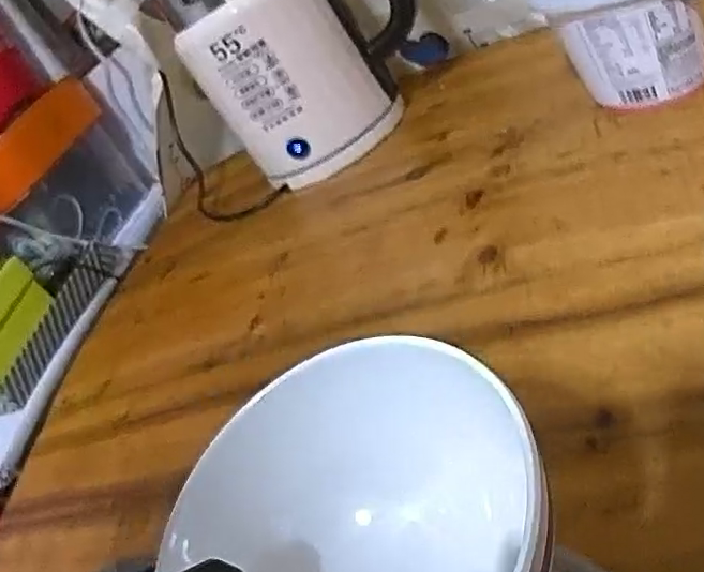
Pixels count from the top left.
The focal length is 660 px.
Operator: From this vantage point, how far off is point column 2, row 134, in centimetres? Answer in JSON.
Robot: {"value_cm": 71.5}
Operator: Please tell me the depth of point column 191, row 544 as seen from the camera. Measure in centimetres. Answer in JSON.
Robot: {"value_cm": 17.8}
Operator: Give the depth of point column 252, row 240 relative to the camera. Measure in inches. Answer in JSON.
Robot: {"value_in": 22.0}
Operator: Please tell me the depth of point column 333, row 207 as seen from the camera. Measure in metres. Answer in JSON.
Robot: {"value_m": 0.514}
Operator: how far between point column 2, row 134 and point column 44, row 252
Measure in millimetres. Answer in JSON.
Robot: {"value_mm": 159}
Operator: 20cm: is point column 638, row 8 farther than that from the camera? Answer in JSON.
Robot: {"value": true}
